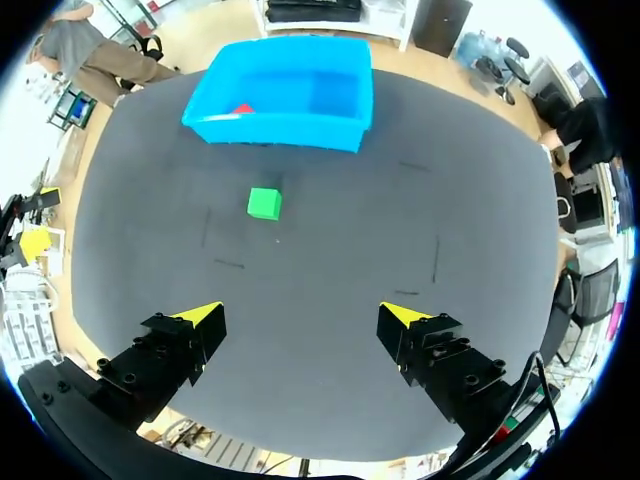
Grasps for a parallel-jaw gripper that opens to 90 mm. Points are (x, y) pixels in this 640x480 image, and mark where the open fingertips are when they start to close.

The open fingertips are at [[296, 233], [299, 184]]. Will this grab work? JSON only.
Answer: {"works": false, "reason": "misses"}

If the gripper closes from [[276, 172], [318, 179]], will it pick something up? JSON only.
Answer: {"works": false, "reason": "misses"}

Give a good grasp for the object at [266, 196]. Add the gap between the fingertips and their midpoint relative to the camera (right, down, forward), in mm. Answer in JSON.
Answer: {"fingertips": [[247, 203], [288, 208]], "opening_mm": 52, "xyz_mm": [-49, -32, 248]}

